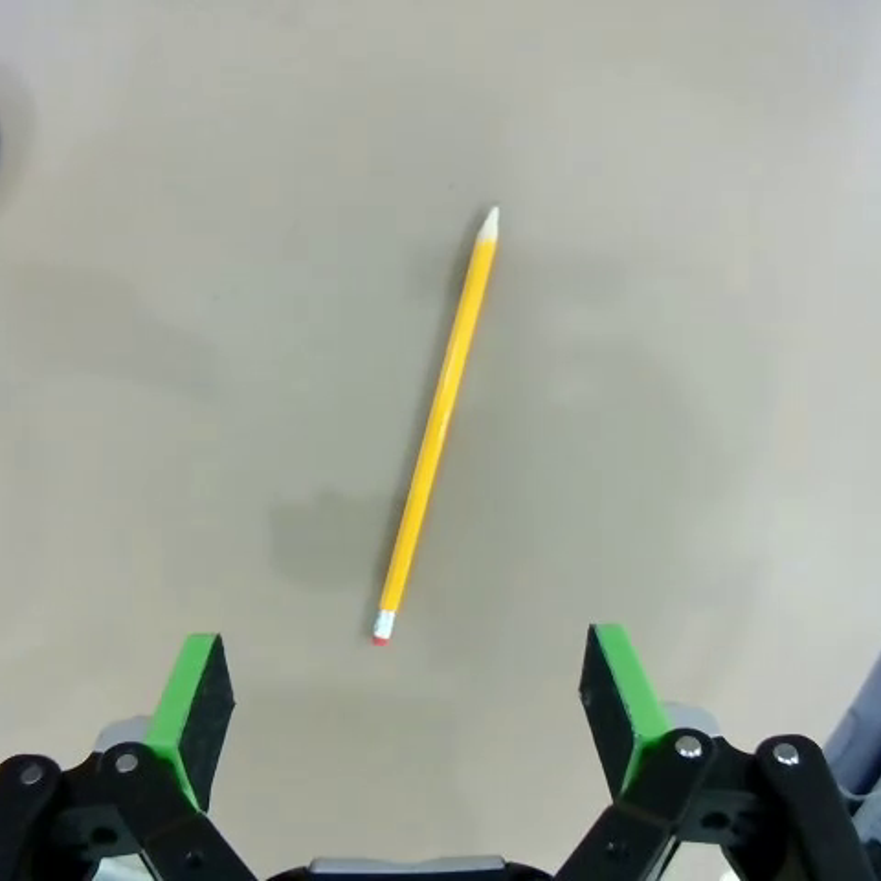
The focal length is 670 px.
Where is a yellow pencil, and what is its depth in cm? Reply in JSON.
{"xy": [489, 237], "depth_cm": 23.9}
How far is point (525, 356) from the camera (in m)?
0.26
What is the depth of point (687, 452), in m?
0.27
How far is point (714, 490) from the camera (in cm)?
27.5
